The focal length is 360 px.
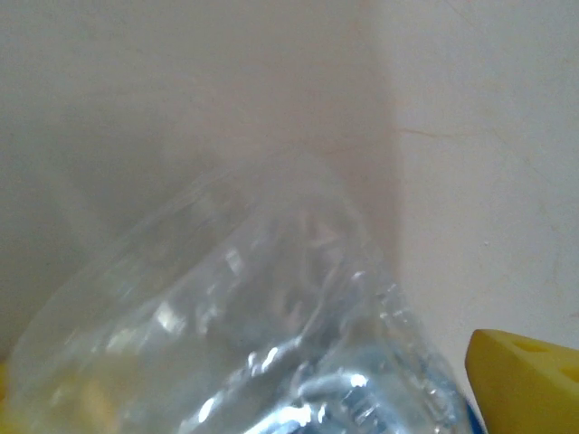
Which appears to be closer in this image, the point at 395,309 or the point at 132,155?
the point at 132,155

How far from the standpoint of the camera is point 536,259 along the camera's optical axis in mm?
174

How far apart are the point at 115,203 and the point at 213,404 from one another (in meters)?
0.055

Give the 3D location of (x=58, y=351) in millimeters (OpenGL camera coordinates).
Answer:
(-52, -30, -78)

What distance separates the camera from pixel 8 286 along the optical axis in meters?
0.076

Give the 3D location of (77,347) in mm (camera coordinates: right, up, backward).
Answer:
(-48, -30, -80)

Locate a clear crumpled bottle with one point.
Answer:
(262, 344)

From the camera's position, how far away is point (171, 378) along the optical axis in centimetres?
8.7

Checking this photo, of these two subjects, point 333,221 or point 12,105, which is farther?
point 333,221

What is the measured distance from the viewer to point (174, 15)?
84 millimetres

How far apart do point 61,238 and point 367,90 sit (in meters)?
0.095

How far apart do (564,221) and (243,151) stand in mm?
176

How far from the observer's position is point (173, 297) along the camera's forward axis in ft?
0.293

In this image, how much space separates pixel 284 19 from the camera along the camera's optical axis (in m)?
0.097

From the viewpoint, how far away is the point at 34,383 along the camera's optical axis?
0.069m

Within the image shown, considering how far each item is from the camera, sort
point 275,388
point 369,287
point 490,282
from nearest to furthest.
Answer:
point 275,388, point 369,287, point 490,282

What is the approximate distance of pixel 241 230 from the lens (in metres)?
0.098

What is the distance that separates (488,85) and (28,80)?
15.0cm
